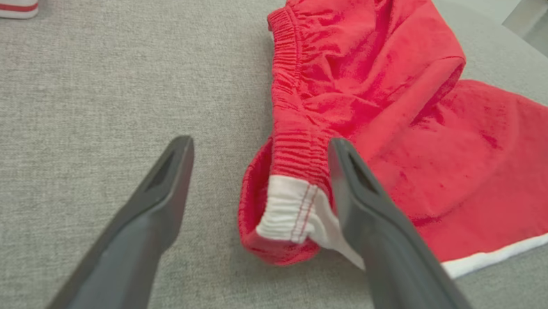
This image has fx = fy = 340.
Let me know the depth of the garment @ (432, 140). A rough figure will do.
23 centimeters
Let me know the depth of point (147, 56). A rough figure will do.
21 centimeters
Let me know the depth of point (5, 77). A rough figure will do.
16 centimeters
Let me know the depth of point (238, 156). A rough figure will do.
19 centimeters
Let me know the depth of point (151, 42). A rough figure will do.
21 centimeters
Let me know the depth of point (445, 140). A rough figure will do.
24 centimeters
